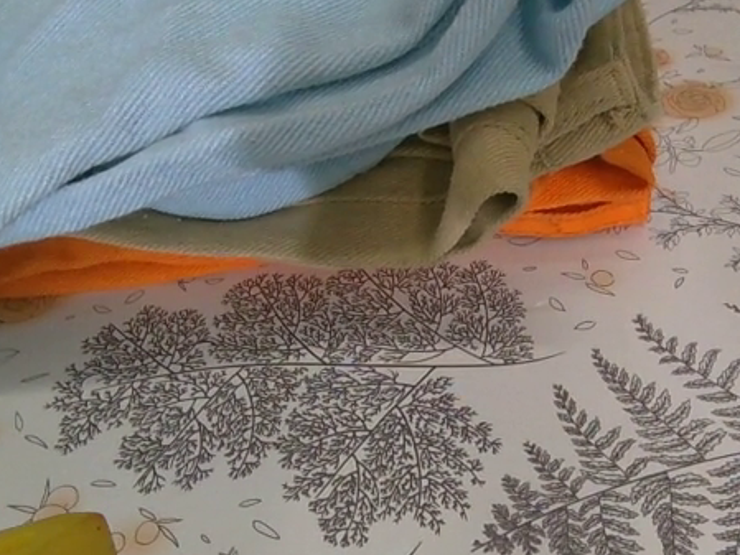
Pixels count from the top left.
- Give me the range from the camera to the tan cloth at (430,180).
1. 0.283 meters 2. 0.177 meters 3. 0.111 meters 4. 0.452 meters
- 2
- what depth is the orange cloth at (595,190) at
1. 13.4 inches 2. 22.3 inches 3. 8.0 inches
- 3
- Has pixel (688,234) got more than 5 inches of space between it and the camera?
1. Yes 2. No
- 1
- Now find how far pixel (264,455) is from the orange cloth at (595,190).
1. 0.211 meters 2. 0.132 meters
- 2
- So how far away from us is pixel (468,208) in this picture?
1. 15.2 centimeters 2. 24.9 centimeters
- 1
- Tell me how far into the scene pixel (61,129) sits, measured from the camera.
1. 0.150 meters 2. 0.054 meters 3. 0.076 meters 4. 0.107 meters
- 1
